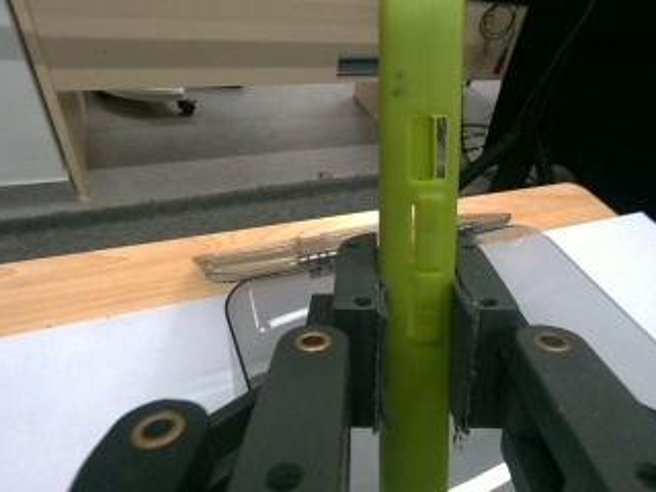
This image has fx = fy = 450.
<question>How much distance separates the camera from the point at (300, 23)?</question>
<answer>49.4 in</answer>
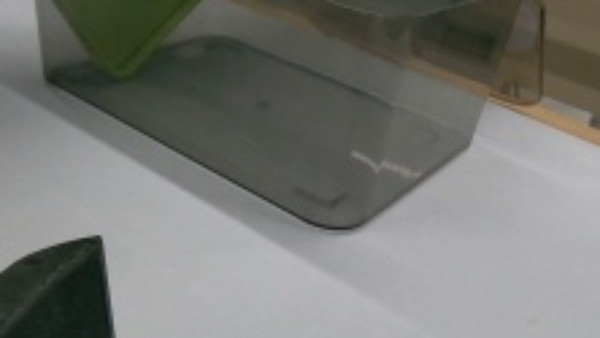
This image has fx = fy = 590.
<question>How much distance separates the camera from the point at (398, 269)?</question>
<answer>9.8 in</answer>
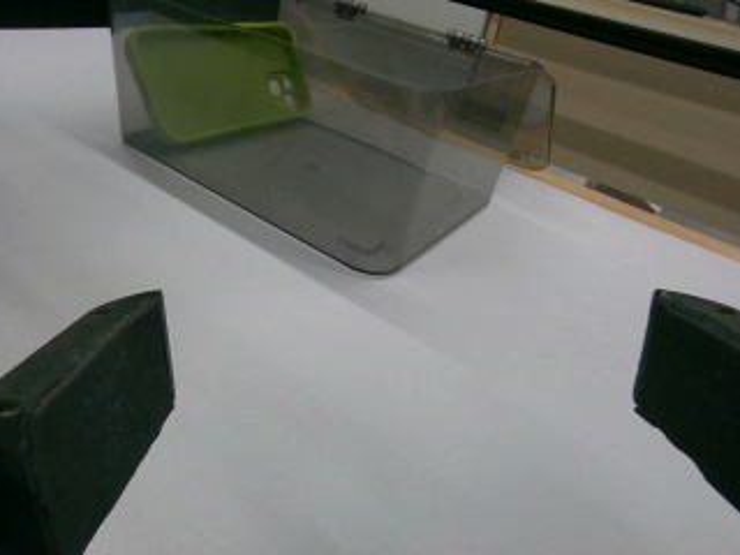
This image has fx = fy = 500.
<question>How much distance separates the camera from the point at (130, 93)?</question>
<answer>12.3 in</answer>
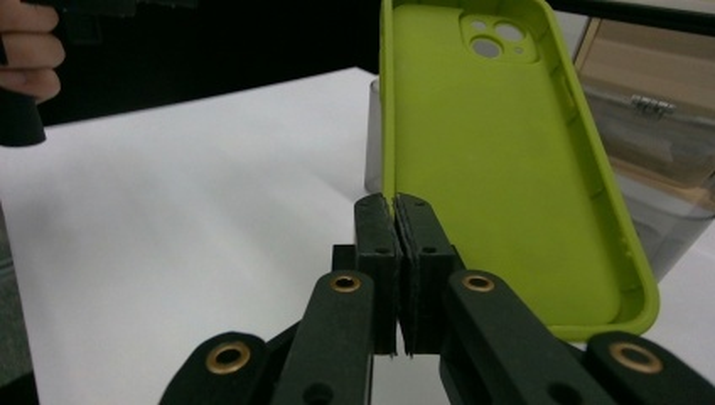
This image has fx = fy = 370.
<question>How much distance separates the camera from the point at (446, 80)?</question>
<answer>6.3 in</answer>
